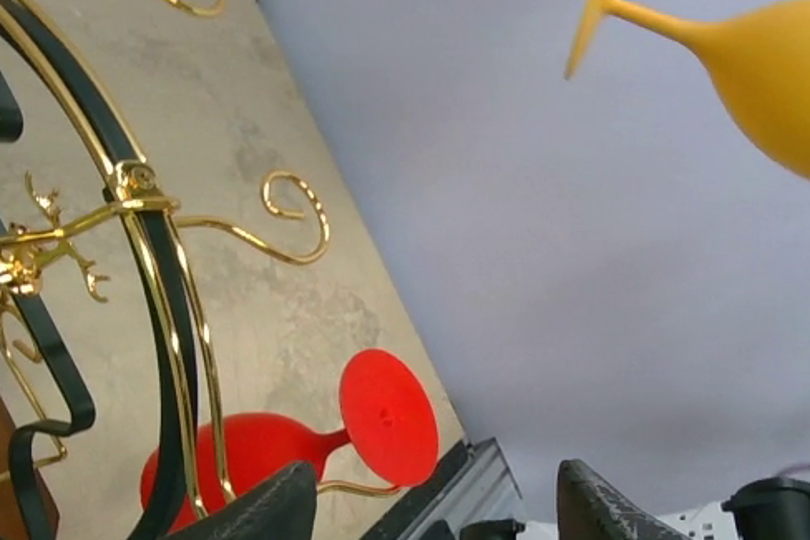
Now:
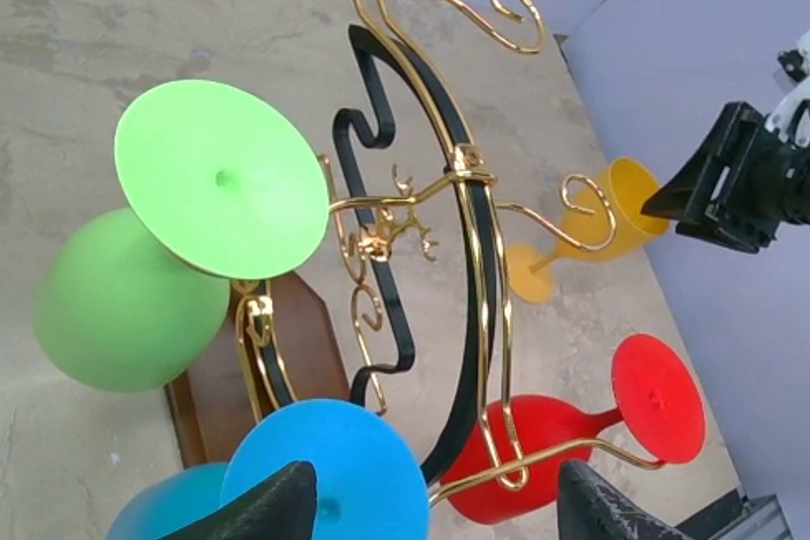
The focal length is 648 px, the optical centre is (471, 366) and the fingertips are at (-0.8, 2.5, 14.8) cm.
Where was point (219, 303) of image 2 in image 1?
out of view
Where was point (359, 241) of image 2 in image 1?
out of view
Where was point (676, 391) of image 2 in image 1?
[408, 404]
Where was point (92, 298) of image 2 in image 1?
out of view
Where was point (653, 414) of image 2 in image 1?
[385, 435]
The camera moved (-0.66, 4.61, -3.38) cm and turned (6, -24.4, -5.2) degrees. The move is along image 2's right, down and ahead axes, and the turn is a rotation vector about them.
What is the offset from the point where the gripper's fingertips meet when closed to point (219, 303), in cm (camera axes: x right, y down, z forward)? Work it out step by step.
In image 1: out of view, so can't triangulate
Estimated depth ~ 30.4 cm
Right of the camera = (x - centre x) * depth / focal length = (219 - 471) * 30.4 / 648 = -11.8 cm
Down from the camera = (y - centre y) * depth / focal length = (303 - 366) * 30.4 / 648 = -3.0 cm
Offset = (right, down, depth) - fingertips = (-11.8, -3.0, 30.4) - (-0.8, 2.5, 14.8) = (-11.0, -5.5, 15.6) cm
Between the fingers? no
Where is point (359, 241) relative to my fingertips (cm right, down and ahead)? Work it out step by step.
In image 1: out of view, so can't triangulate
Estimated depth ~ 34.9 cm
Right of the camera = (x - centre x) * depth / focal length = (359 - 471) * 34.9 / 648 = -6.0 cm
Down from the camera = (y - centre y) * depth / focal length = (241 - 366) * 34.9 / 648 = -6.7 cm
Offset = (right, down, depth) - fingertips = (-6.0, -6.7, 34.9) - (-0.8, 2.5, 14.8) = (-5.2, -9.2, 20.1) cm
Between the fingers? no
